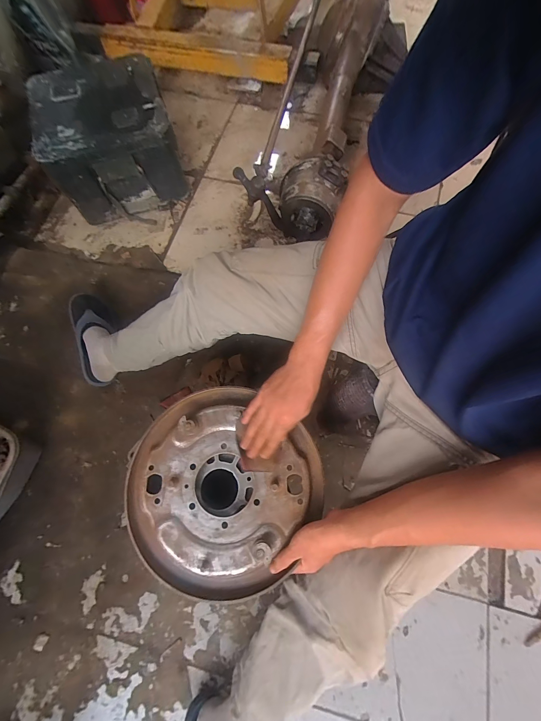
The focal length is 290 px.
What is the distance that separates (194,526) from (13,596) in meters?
0.55

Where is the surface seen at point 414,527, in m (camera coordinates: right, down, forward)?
(0.157, 0.182, 0.313)

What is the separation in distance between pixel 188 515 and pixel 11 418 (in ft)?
2.02

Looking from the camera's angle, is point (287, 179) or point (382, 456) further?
point (287, 179)

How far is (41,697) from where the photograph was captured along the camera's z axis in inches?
22.57

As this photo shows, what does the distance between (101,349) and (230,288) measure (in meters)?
0.39

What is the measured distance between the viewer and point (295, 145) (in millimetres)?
1077

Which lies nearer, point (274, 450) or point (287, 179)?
point (274, 450)

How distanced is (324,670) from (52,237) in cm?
124.2

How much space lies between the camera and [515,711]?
55.6 centimetres

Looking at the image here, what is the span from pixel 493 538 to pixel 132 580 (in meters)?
0.71

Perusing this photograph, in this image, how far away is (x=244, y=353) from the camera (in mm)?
757

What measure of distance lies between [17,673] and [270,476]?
69.8cm

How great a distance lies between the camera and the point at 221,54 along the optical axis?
2.988ft

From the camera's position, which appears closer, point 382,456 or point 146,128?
point 382,456

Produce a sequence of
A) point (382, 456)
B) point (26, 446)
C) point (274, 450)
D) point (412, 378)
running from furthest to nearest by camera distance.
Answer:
point (26, 446) > point (274, 450) > point (382, 456) > point (412, 378)

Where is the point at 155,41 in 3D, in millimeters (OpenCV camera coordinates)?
(-378, -1048, 941)

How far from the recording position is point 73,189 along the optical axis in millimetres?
815

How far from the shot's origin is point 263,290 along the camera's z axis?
1.552 feet

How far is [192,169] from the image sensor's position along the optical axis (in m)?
1.03

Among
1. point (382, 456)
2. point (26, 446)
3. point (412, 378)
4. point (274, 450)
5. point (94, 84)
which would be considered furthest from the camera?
point (94, 84)

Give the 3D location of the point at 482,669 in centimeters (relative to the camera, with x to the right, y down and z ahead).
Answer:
(42.5, 62.0, 57.6)

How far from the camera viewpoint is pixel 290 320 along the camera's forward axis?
0.47 m
